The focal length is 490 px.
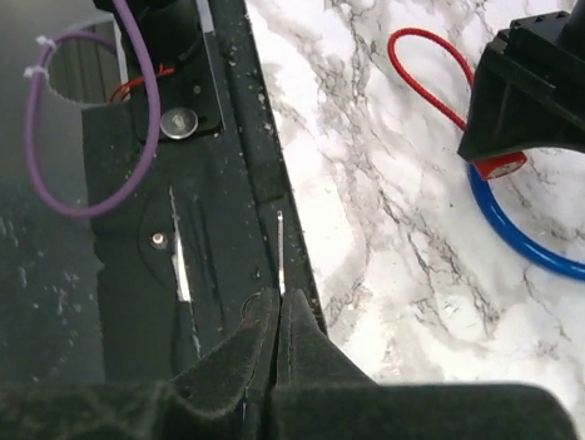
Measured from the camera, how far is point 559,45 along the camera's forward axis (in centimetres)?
24.6

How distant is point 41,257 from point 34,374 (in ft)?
0.274

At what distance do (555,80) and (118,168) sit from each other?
307mm

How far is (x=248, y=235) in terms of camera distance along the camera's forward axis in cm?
36.8

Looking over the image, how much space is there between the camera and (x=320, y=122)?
1.335 feet

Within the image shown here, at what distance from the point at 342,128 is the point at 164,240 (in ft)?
0.547

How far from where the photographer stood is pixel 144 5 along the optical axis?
0.354 m

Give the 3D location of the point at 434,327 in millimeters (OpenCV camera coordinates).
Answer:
(97, 74, 332)

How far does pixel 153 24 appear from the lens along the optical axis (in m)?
0.383

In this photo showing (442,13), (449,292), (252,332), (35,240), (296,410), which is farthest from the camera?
(442,13)

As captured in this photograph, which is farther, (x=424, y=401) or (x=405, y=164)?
(x=405, y=164)

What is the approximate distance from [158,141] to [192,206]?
6.5cm

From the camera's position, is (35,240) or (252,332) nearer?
(252,332)

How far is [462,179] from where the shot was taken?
381 mm

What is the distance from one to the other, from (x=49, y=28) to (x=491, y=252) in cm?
42.8

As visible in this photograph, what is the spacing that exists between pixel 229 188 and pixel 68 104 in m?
0.160

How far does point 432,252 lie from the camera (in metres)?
0.356

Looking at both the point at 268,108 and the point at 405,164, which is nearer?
the point at 405,164

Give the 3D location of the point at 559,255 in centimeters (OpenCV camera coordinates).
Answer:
(19.5, 2.6, 35.1)

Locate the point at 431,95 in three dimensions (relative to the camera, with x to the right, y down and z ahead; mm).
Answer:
(108, -96, 381)

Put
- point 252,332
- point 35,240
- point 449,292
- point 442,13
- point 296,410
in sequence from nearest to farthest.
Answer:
1. point 296,410
2. point 252,332
3. point 449,292
4. point 35,240
5. point 442,13

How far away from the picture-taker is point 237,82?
1.420 feet

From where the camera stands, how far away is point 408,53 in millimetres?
436
